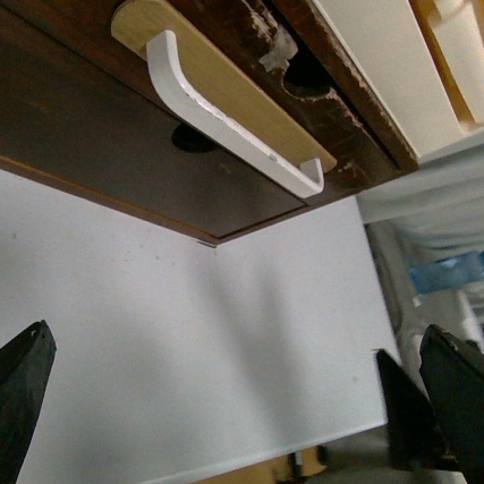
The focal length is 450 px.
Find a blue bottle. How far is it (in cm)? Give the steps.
Location: (459, 272)
Edges: (460, 254), (467, 283)
Size in the image = √((467 - 460)² + (283 - 254)²) = 30 px
Physical size ≈ 6.2 cm
Distance = focal length × physical size / size in the image = 450 × 6.2 / 30 = 93.0 cm
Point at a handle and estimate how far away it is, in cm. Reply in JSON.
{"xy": [221, 125], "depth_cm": 22.1}
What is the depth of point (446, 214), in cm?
91.0
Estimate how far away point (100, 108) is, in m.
0.248
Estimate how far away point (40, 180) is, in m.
0.321
